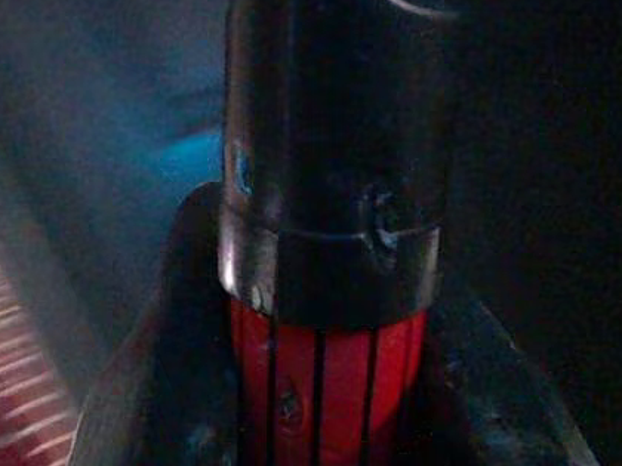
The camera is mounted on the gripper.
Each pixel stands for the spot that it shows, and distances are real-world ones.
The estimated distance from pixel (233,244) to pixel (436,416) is twenty-seven millimetres.
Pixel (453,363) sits sixty-five millimetres from the camera.
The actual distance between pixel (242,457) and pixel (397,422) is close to eighteen millimetres.
